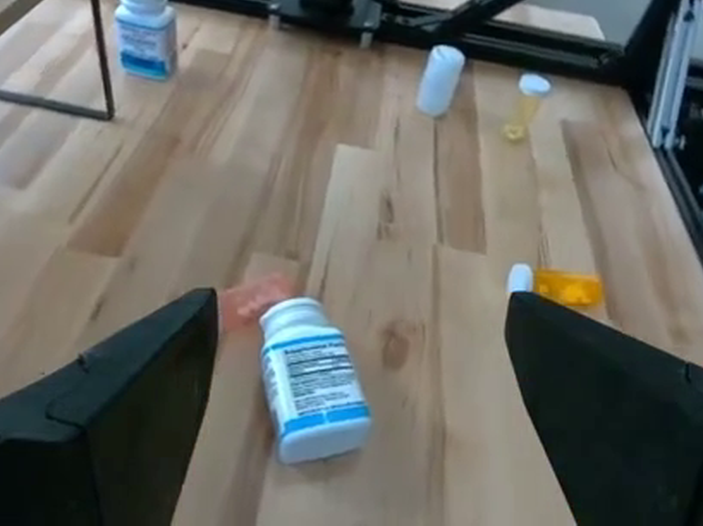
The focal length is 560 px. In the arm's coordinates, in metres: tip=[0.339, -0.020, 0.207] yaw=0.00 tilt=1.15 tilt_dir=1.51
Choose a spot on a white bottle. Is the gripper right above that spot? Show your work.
White bottle: at (311, 380)
Spot straight below the gripper: below the picture
Gap right in the picture ≈ 0.005 m
Gap up in the picture ≈ 0.089 m
Picture right, in the arm's axes = (cos(yaw), sin(yaw)) = (cos(0.00), sin(0.00)) = (1.000, 0.000)
Picture up, in the arm's axes = (-sin(yaw), cos(yaw)) = (0.000, 1.000)
Move = gap right × picture right + gap up × picture up = 0.005 × (1.000, 0.000) + 0.089 × (0.000, 1.000) = (0.005, 0.089) m
New position = tip + move = (0.339, -0.020) + (0.005, 0.089) = (0.344, 0.069) m
Distance to move = √(0.005² + 0.089²) = 0.089 m
Lined up (within 0.02 m)? 0.089 ≥ 0.02, so no
